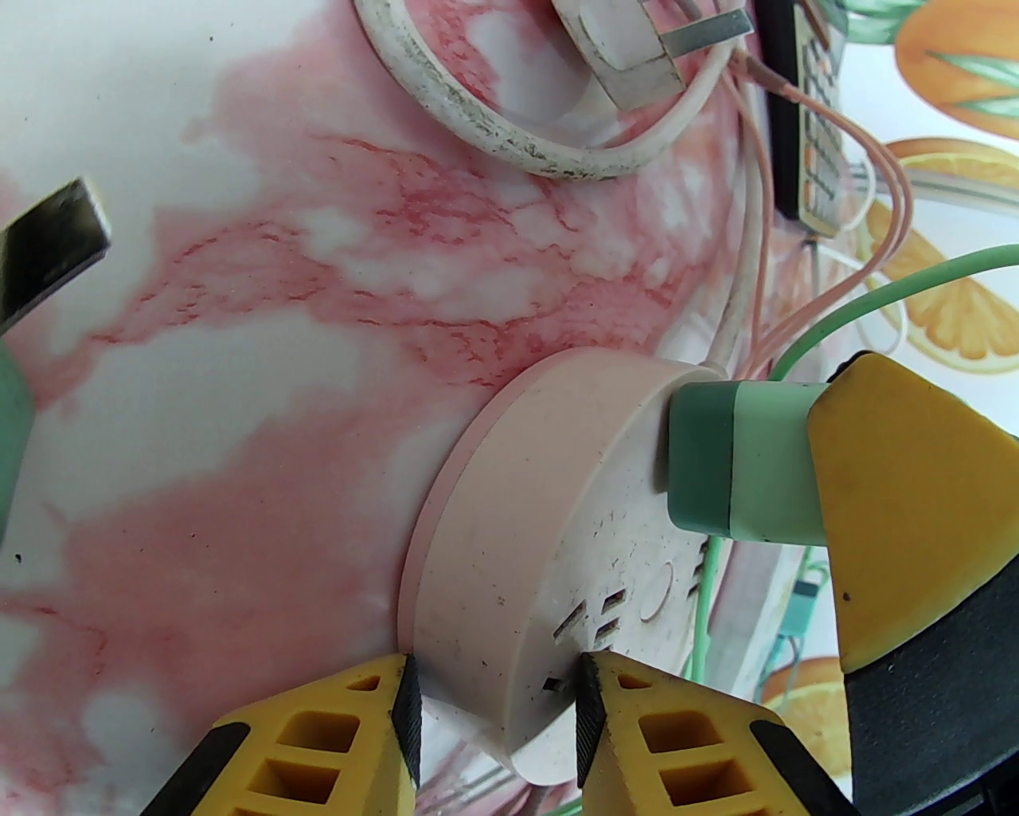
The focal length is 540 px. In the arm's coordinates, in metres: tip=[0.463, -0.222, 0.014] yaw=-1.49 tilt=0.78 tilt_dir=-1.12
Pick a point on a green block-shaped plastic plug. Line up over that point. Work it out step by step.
Green block-shaped plastic plug: pixel (732, 464)
Going straight down, the gripper lands at: (466, 658)
Gap right in the picture ≈ 0.033 m
Gap up in the picture ≈ 0.037 m
Picture right, in the arm's axes = (cos(yaw), sin(yaw)) = (cos(-1.49), sin(-1.49)) = (0.081, -0.997)
Picture up, in the arm's axes = (-sin(yaw), cos(yaw)) = (0.997, 0.081)
Move = gap right × picture right + gap up × picture up = 0.033 × (0.081, -0.997) + 0.037 × (0.997, 0.081) = (0.040, -0.030) m
Goal = tip + move = (0.463, -0.222) + (0.040, -0.030) = (0.503, -0.252) m
Distance to move = √(0.040² + (-0.030)²) = 0.050 m
Lined up before moving (within 0.02 m)? 0.050 ≥ 0.02, so no
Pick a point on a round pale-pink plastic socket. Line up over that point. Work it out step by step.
Round pale-pink plastic socket: pixel (541, 511)
Going straight down, the gripper lands at: (466, 658)
Gap right in the picture ≈ 0.005 m
Gap up in the picture ≈ 0.032 m
Picture right, in the arm's axes = (cos(yaw), sin(yaw)) = (cos(-1.49), sin(-1.49)) = (0.081, -0.997)
Picture up, in the arm's axes = (-sin(yaw), cos(yaw)) = (0.997, 0.081)
Move = gap right × picture right + gap up × picture up = 0.005 × (0.081, -0.997) + 0.032 × (0.997, 0.081) = (0.032, -0.002) m
Goal = tip + move = (0.463, -0.222) + (0.032, -0.002) = (0.495, -0.224) m
Distance to move = √(0.032² + (-0.002)²) = 0.032 m
Lined up before moving (within 0.02 m)? 0.032 ≥ 0.02, so no
